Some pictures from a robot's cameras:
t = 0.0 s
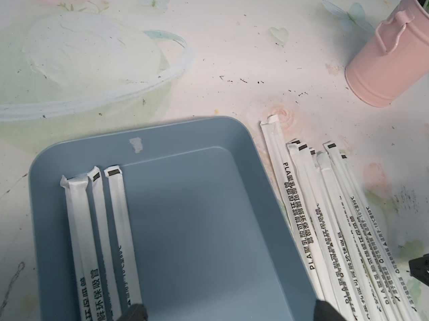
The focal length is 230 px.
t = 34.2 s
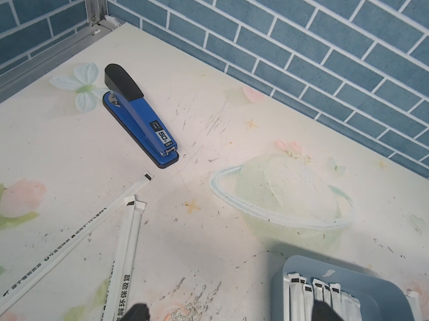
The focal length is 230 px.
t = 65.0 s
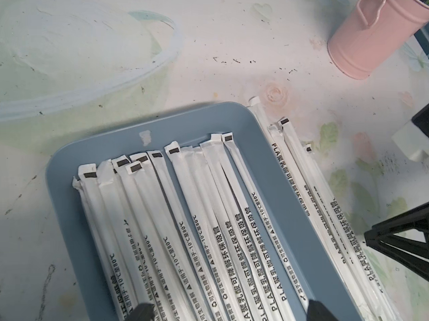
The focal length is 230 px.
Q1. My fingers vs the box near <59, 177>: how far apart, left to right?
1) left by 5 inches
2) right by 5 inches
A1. 1

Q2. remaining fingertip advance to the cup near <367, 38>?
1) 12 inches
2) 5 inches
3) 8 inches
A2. 1

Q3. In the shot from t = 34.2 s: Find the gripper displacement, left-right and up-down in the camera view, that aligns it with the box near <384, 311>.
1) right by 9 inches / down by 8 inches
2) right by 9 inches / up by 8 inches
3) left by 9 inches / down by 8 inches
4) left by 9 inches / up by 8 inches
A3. 1

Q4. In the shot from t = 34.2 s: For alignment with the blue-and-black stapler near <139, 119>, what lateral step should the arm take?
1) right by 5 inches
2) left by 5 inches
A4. 2

